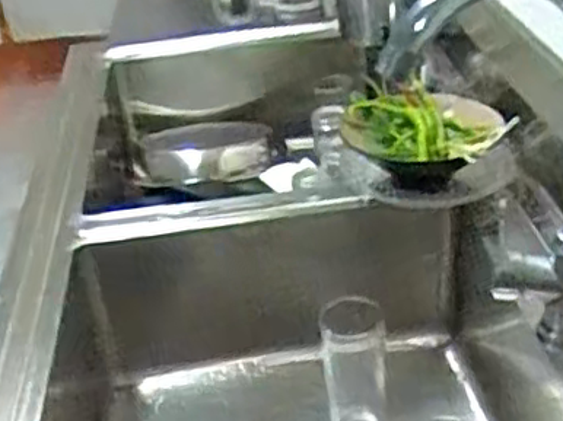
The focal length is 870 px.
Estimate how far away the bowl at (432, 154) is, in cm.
96.4
